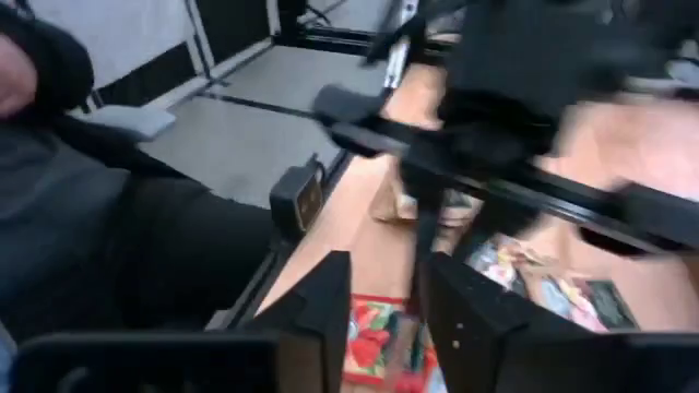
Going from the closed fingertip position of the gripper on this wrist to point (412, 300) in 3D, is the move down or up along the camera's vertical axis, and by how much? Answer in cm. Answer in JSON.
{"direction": "down", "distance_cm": 3.2}

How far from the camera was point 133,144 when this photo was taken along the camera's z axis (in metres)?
0.747

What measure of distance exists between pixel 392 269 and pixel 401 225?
0.168 ft

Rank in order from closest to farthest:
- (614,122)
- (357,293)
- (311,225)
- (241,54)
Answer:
1. (357,293)
2. (311,225)
3. (614,122)
4. (241,54)

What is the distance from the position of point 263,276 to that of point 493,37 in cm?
24.5

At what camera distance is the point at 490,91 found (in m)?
0.133

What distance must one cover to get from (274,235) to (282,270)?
40 mm

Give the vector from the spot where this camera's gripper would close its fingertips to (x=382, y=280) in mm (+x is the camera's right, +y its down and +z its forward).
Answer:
(14, 48, 186)

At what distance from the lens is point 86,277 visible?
1.739 ft

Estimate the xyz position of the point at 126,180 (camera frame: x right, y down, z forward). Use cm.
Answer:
(-40.9, -3.4, 64.1)

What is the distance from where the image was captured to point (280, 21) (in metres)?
2.583

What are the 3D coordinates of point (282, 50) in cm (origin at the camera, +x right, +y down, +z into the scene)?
(-55.6, -118.0, 282.5)

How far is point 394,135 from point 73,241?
1.813 ft

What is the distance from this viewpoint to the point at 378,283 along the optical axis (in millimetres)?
293

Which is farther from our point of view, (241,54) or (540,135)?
(241,54)

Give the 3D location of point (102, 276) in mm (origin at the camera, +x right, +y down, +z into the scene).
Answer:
(-390, 120, 551)

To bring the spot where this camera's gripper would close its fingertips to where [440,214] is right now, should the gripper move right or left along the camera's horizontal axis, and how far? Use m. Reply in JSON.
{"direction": "right", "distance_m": 0.033}

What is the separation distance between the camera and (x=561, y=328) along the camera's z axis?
6.1 centimetres

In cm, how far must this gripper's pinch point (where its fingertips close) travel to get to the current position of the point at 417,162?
7.4

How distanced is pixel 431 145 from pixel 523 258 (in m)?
0.184

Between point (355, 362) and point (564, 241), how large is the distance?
0.219 meters

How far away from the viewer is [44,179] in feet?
1.639

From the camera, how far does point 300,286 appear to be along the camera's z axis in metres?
0.078

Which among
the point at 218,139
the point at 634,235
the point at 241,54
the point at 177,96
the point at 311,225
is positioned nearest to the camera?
the point at 634,235

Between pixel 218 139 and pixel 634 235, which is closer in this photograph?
pixel 634 235

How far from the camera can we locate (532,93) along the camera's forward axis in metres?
0.126

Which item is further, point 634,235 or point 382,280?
point 382,280
